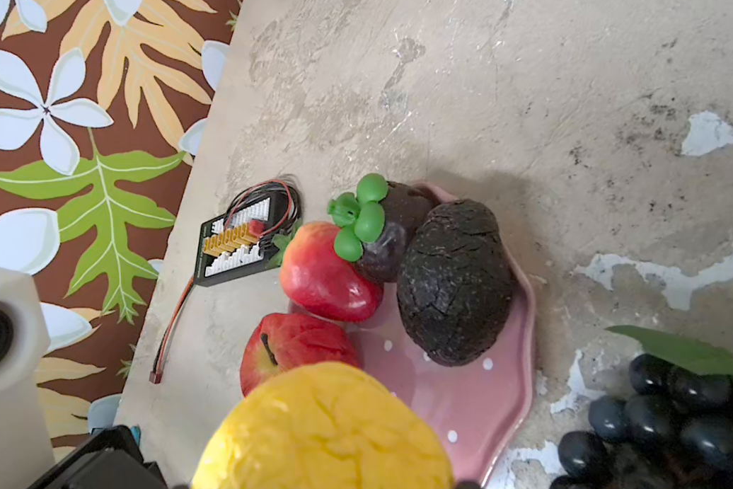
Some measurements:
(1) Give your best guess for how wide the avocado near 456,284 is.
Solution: approximately 5.8 cm
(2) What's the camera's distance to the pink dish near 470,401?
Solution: approximately 26.4 cm
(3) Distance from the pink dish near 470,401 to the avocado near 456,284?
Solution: approximately 7.4 cm
